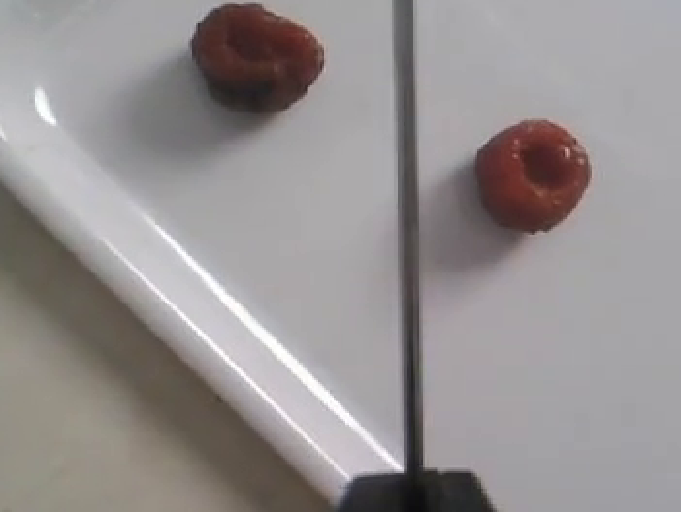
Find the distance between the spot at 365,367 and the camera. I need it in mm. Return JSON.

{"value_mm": 218}

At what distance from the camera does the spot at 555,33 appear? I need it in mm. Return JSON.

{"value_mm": 236}

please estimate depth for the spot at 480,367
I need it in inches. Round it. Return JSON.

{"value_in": 9}

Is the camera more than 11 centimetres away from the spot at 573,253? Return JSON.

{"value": true}

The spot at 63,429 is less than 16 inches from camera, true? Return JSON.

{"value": true}

